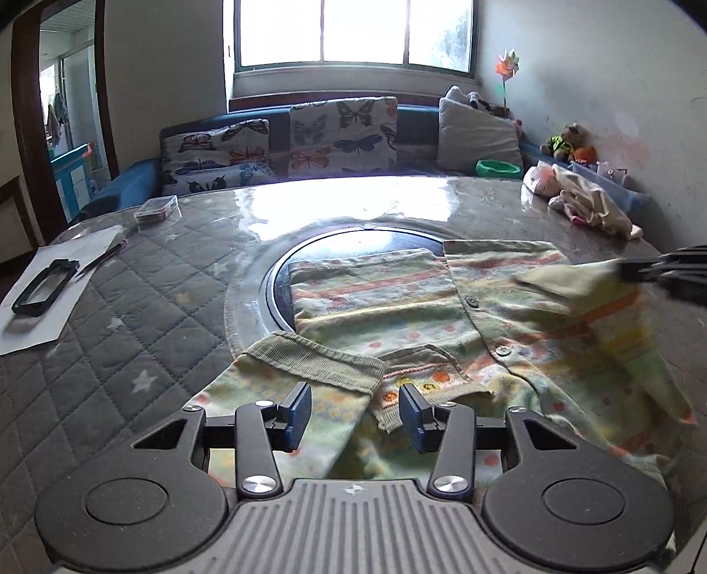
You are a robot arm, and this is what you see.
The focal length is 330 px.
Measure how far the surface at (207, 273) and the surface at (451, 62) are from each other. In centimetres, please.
308.9 cm
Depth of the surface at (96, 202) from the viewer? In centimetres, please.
97.4 cm
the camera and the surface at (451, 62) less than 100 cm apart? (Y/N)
N
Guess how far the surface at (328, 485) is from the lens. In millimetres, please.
61 mm
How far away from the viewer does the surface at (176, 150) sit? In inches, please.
56.2 in
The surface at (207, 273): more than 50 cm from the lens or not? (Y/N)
N
